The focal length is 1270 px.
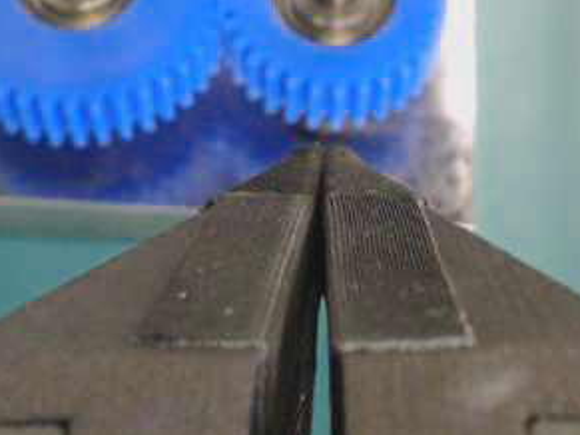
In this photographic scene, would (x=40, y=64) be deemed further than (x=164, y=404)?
Yes

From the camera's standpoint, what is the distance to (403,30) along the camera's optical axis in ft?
1.126

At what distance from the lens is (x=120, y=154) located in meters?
0.377

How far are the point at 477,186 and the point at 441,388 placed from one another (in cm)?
31.5

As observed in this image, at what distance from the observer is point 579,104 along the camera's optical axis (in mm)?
408

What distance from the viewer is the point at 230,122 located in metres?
0.382

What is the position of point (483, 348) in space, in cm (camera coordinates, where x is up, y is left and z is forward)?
(-0.9, -1.3, 8.8)

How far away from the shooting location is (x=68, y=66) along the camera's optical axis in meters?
0.337

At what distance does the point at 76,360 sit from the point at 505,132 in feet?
1.076

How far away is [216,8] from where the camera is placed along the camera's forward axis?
347 mm

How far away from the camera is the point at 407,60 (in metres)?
0.339

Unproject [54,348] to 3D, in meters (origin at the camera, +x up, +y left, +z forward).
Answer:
(-0.009, 0.016, 0.090)

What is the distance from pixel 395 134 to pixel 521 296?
0.926 ft

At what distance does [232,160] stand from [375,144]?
4.3cm

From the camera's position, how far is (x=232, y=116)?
0.383m

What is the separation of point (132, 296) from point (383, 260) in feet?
0.074

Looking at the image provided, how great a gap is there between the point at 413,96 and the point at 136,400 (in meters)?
0.309

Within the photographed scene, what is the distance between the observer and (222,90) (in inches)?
15.24

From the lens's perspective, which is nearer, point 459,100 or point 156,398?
point 156,398

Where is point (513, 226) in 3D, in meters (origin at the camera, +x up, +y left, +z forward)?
(-0.003, -0.069, 0.389)
